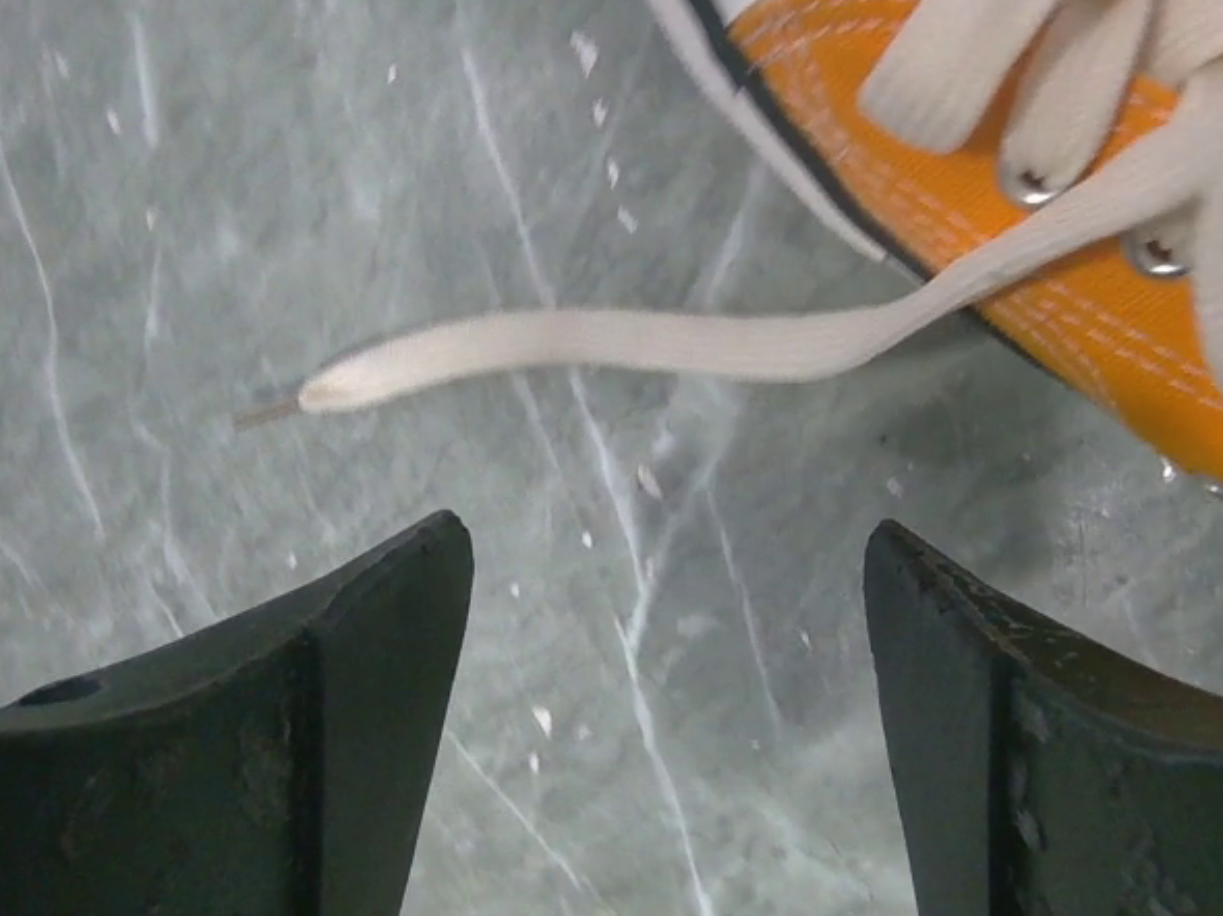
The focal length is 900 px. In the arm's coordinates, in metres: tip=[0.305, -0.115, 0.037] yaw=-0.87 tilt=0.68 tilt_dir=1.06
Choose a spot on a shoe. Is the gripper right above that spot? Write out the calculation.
Shoe: at (1201, 146)
Spot straight below the gripper: (715, 479)
Offset right in the picture ~ 0.067 m
Offset up in the picture ~ 0.061 m
Picture right, in the arm's axes = (cos(yaw), sin(yaw)) = (cos(-0.87), sin(-0.87)) = (0.645, -0.764)
Picture up, in the arm's axes = (-sin(yaw), cos(yaw)) = (0.764, 0.645)
Move = offset right * picture right + offset up * picture up = 0.067 * (0.645, -0.764) + 0.061 * (0.764, 0.645) = (0.090, -0.012) m
Target = tip + move = (0.305, -0.115) + (0.090, -0.012) = (0.395, -0.127) m
Distance to move = sqrt(0.090**2 + (-0.012)**2) = 0.091 m
Lined up (within 0.02 m)? 0.091 >= 0.02, so no
